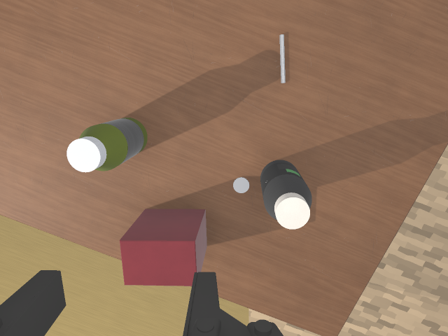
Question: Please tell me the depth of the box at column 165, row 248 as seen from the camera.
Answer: 327 mm

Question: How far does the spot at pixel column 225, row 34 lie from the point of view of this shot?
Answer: 358 mm

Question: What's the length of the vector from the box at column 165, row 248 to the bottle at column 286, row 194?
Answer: 133 mm

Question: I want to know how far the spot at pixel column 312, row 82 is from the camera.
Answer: 365 mm

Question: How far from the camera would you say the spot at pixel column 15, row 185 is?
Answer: 418 mm

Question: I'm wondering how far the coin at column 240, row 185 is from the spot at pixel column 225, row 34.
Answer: 174 mm

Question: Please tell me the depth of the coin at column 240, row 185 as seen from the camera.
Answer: 397 mm

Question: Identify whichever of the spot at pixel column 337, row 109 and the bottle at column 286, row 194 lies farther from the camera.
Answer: the spot at pixel column 337, row 109

